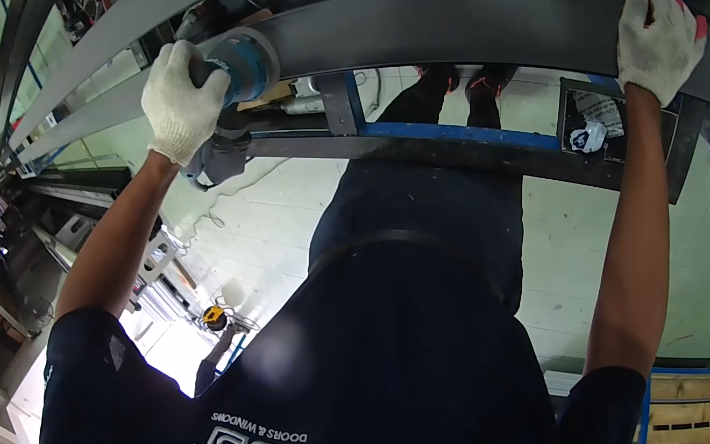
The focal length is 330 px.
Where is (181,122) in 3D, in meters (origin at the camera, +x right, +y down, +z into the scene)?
(-0.195, -0.116, 0.329)

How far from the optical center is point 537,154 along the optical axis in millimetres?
442

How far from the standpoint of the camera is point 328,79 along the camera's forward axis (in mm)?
501

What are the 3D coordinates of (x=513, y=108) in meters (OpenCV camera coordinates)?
(0.617, -0.430, 1.110)

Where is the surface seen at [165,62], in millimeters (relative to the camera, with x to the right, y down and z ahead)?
(-214, -191, 306)

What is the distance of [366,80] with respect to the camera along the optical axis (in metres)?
1.22

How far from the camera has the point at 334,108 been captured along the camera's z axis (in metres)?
0.53

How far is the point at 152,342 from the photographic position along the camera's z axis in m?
4.37

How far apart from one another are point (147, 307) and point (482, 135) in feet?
16.30

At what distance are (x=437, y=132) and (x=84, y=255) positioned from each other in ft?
1.69

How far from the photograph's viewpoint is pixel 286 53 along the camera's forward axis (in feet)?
1.39

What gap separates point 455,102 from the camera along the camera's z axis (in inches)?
43.29

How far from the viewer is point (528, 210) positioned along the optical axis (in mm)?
1357

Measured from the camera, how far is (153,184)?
1.041 ft
